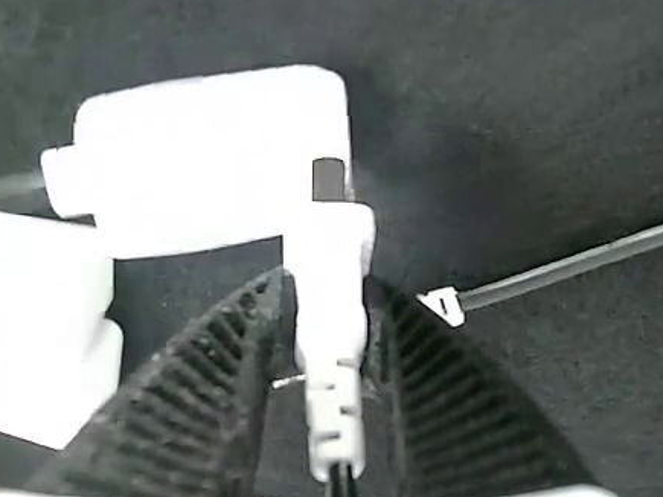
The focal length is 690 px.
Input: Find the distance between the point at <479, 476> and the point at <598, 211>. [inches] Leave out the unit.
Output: 3.6
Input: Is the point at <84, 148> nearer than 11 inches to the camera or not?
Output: yes
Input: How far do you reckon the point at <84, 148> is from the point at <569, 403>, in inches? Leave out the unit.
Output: 5.4
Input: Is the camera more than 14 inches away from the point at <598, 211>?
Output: no
